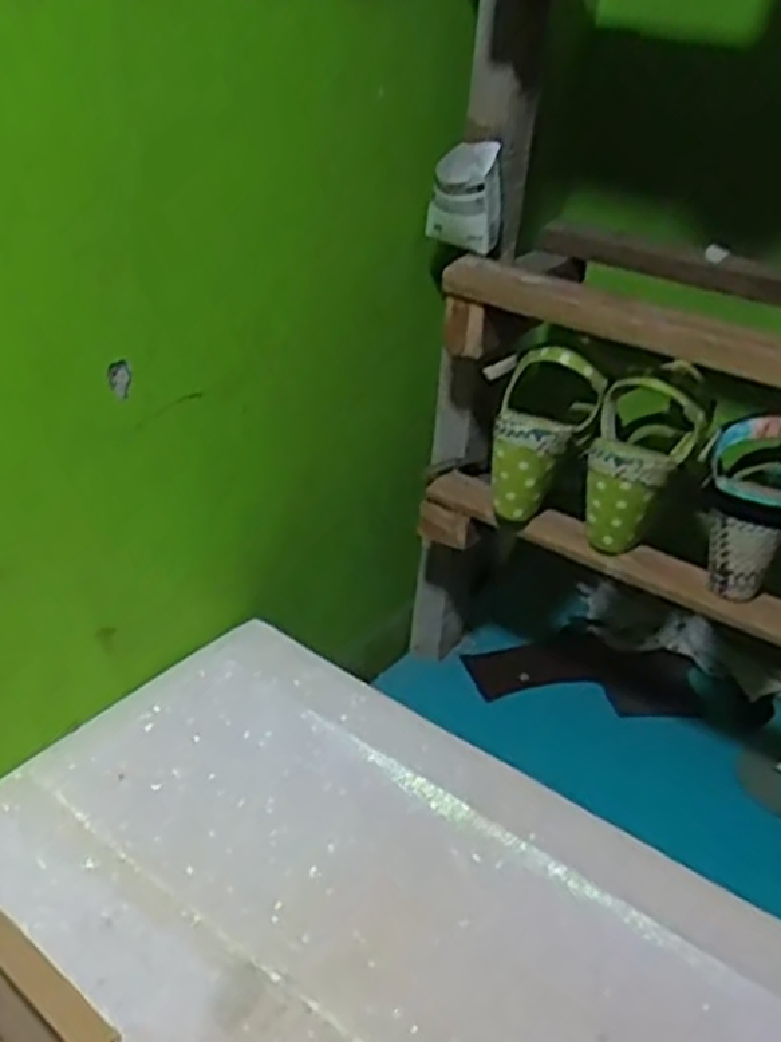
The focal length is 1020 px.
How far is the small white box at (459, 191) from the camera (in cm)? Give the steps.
Edges: (481, 140), (463, 251)
True size: about 9.3 cm
Size in the image = sqrt((481 - 463)^2 + (251 - 140)^2) = 112 px
Depth = focal length * true size / size in the image = 1020 * 9.3 / 112 = 84.7 cm
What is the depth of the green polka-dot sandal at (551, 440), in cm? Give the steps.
Edges: (577, 352), (499, 520)
True size: about 15.3 cm
Size in the image = sqrt((577 - 499)^2 + (520 - 352)^2) = 185 px
Depth = focal length * true size / size in the image = 1020 * 15.3 / 185 = 84.4 cm
